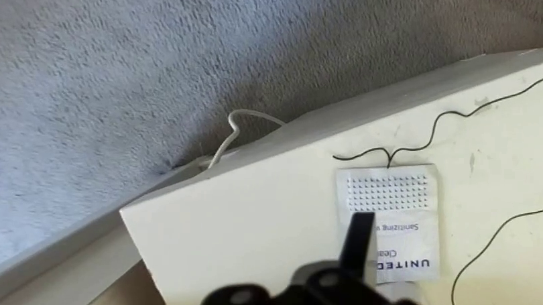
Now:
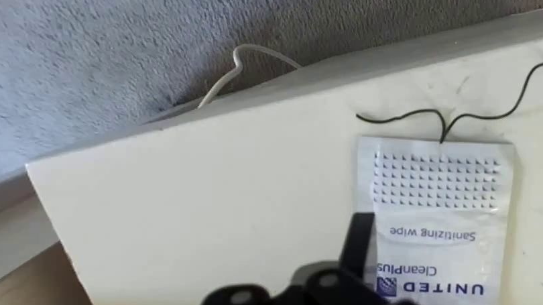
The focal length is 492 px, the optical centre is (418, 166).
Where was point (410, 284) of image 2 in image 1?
[380, 264]
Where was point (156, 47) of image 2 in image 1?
[154, 119]
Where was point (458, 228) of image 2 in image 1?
[406, 222]
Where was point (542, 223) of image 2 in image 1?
[461, 213]
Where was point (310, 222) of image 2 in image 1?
[309, 229]
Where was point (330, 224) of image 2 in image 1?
[322, 230]
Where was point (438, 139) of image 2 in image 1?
[386, 166]
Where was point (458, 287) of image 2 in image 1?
[412, 262]
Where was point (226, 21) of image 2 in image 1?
[215, 90]
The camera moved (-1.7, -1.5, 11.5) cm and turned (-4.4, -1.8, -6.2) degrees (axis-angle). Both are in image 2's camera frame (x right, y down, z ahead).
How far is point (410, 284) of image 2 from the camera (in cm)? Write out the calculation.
Same point in image 1: (380, 264)
Lens distortion: small
With the camera's turn undone = (380, 264) rotated by (4.4, 1.8, 6.2) degrees = (388, 221)
Parallax in y = 221 − 284 = -63 px
Pixels from centre = 221 − 166 = 55 px
Depth = (focal length × move down − pixels from centre × move ahead) / parallax = (492 × (-1.5) − 55 × 11.5) / (-63) = (-738 − 632.5) / (-63) = -1370.5 / (-63) = 21.8 cm
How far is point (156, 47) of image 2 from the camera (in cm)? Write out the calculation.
Same point in image 1: (154, 119)
Lens distortion: small
With the camera's turn undone = (154, 119) rotated by (4.4, 1.8, 6.2) degrees = (179, 54)
Parallax in x = 179 − 156 = 23 px
Pixels from centre = 179 − 418 = -239 px
Depth = (focal length × move right − pixels from centre × move ahead) / parallax = (492 × (-1.7) − (-239) × 11.5) / 23 = (-836.4 − (-2748.5)) / 23 = 1912.1 / 23 = 83.1 cm
